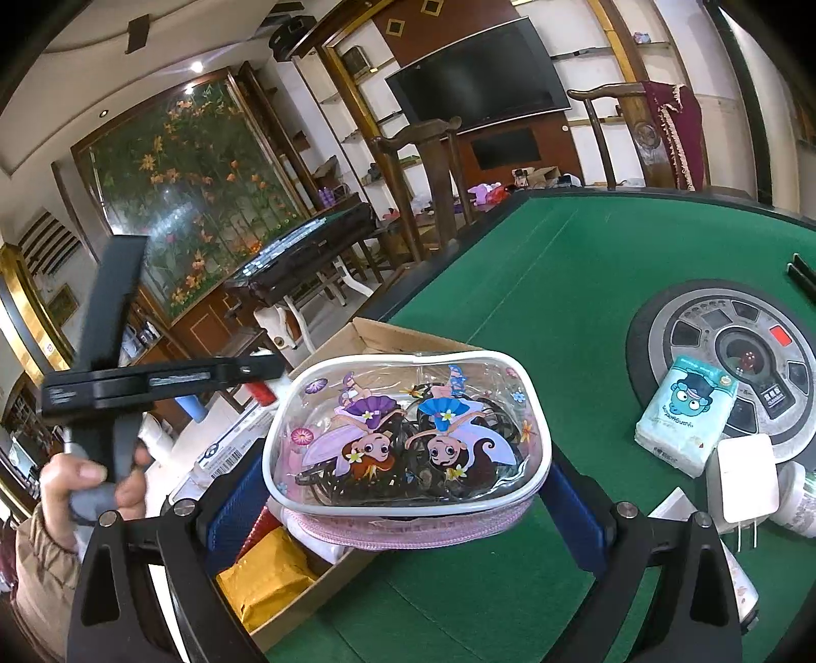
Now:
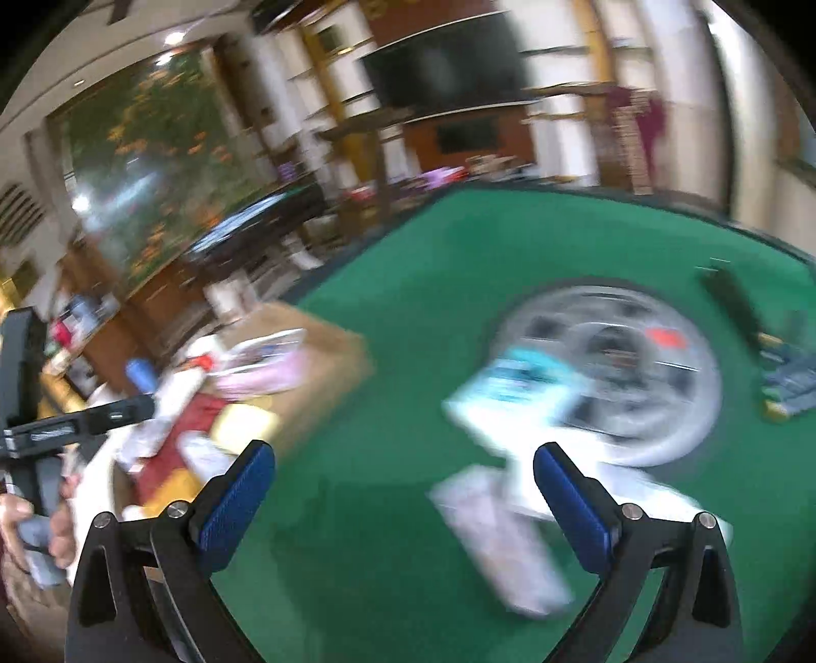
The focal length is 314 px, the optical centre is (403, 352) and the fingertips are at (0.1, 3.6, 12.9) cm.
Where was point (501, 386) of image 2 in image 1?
[678, 399]
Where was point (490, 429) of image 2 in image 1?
[682, 446]
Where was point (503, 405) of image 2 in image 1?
[686, 419]
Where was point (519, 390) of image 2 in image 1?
[695, 400]
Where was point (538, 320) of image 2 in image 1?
[679, 327]
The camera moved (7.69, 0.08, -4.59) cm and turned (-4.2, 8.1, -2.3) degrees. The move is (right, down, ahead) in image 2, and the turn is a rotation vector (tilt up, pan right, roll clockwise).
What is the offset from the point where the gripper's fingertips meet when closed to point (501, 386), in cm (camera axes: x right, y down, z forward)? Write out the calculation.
Same point in image 1: (678, 399)
Lens distortion: too large to triangulate
Depth by eye ≈ 20.4 cm
Right of the camera ≈ 6.6 cm
Down from the camera ≈ 2.3 cm
From the fingertips = (right, down, depth) - fingertips = (6.6, 2.3, 20.4) - (0.1, 3.6, 12.9) = (6.5, -1.3, 7.5) cm
Between the fingers? no
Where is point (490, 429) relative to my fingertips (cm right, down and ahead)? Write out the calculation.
Same point in image 1: (682, 446)
Lens distortion: too large to triangulate
Depth by eye ≈ 18.4 cm
Right of the camera ≈ 5.3 cm
Down from the camera ≈ 4.7 cm
From the fingertips = (right, down, depth) - fingertips = (5.3, 4.7, 18.4) - (0.1, 3.6, 12.9) = (5.2, 1.1, 5.5) cm
Between the fingers? no
